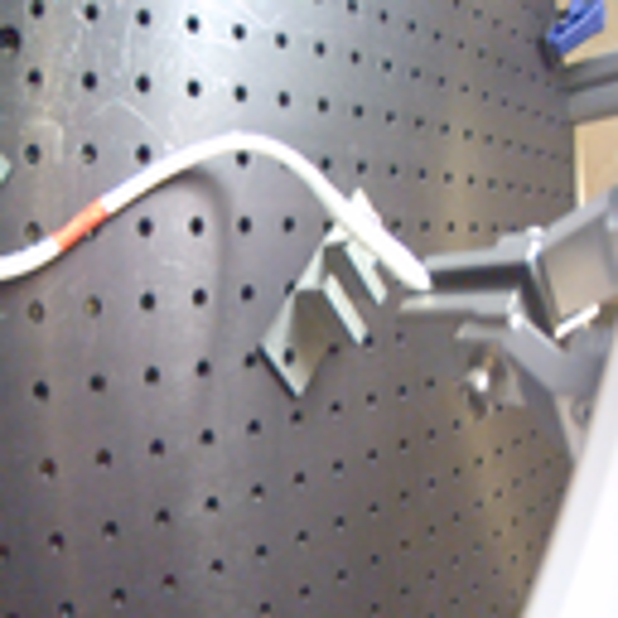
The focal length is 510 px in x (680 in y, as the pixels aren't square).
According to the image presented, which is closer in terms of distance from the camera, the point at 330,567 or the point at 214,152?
the point at 214,152

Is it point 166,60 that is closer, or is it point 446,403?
point 166,60

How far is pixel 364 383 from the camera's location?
282mm

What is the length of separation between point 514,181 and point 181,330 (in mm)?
271

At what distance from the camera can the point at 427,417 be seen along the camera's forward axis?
31.2 centimetres

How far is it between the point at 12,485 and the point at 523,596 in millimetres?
392

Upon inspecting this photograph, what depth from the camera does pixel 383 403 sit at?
0.290 metres

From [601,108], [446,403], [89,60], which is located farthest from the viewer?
[601,108]

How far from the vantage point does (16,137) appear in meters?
0.178

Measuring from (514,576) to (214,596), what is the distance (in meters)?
0.266

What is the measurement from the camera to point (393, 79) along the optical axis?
29.4cm

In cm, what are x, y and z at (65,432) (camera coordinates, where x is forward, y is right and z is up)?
(19.2, -10.3, -3.7)

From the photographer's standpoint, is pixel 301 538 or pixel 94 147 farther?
pixel 301 538

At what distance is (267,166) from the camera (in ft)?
0.808

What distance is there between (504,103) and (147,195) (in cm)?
28.1

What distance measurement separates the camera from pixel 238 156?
0.252 m

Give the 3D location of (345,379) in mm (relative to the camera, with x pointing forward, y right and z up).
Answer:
(274, 17, -27)

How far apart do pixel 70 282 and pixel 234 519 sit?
0.373 feet

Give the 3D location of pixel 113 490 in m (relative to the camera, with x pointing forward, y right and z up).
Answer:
(0.204, -0.087, -0.058)

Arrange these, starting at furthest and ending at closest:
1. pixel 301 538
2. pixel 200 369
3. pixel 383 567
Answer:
pixel 383 567 > pixel 301 538 > pixel 200 369

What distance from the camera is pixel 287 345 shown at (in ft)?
0.818

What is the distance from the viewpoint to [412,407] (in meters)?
0.304

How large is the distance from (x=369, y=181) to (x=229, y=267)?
94 mm
